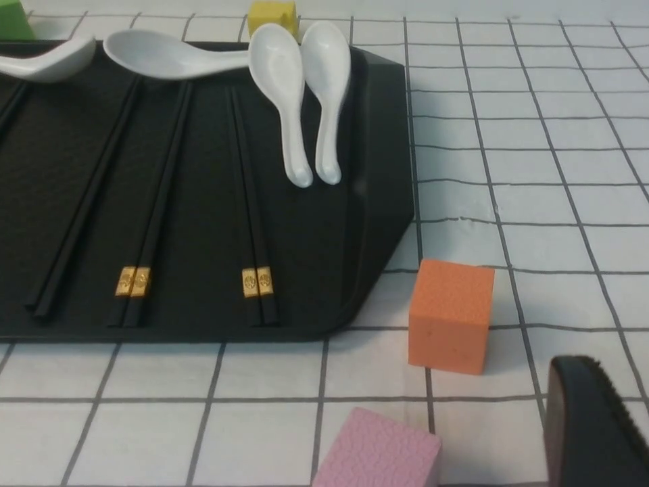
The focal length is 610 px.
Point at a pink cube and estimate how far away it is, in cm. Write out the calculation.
Pixel: (376, 449)
Endpoints: (330, 447), (441, 447)
Size in the image = 441 - 330 = 111 px
Real size ~ 4.1 cm
Distance from the camera = focal length * real size / size in the image = 610 * 4.1 / 111 = 22.5 cm
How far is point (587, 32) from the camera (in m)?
0.617
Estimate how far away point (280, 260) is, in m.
0.355
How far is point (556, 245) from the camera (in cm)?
37.5
